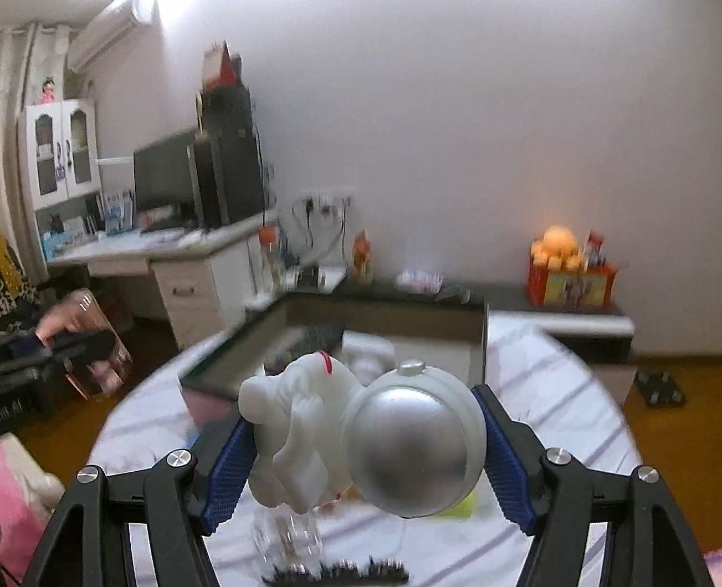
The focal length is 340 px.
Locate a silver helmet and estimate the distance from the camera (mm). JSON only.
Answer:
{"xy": [373, 433], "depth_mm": 83}

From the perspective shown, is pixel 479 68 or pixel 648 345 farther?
pixel 648 345

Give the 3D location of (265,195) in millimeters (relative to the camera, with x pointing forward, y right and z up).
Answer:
(1469, -434, 446)

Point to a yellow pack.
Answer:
[464, 505]

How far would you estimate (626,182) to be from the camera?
1029 millimetres

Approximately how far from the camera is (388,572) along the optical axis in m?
0.161

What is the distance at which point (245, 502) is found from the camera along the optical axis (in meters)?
0.219

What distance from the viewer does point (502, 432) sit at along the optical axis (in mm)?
81

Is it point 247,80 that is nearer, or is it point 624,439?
point 624,439

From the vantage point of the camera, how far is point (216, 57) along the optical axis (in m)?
1.041

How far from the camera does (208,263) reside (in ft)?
3.482

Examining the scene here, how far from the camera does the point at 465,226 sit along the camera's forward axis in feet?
4.298

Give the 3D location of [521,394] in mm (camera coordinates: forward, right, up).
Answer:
(310, 162, -102)

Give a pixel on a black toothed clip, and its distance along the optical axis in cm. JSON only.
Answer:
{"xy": [339, 575], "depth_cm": 15.9}

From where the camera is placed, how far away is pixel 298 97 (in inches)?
49.80

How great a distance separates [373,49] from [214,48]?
2.132 feet

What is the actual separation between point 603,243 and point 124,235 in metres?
2.404

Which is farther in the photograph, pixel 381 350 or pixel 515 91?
pixel 515 91

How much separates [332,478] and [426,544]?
0.151 metres

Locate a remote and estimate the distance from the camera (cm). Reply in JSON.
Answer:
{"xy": [317, 339], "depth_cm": 39.6}

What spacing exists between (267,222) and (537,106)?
47.44 inches
